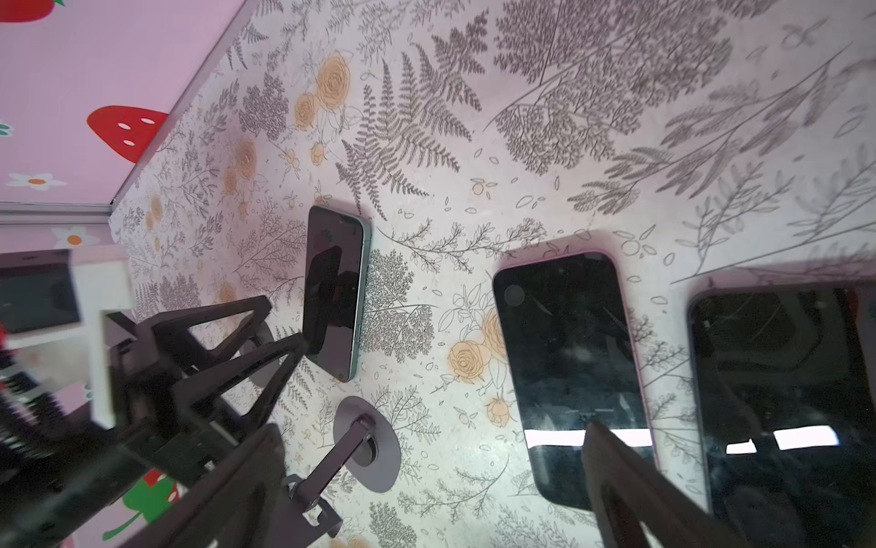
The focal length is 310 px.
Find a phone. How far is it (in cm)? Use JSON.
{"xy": [339, 233], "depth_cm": 26.5}
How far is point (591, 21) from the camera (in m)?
0.164
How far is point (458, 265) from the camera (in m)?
0.222
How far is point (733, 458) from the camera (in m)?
0.150
